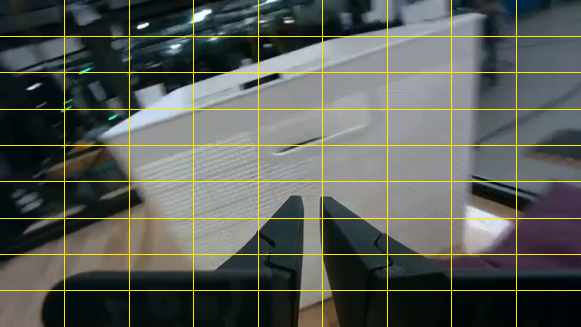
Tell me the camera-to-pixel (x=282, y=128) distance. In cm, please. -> 21.4 centimetres
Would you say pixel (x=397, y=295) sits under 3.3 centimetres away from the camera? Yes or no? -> No
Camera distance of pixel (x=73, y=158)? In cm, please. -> 155.8 centimetres
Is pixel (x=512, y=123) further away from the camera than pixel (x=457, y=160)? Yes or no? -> Yes
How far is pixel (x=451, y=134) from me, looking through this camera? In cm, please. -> 24.4 centimetres
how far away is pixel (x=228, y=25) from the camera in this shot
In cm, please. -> 407.4 centimetres
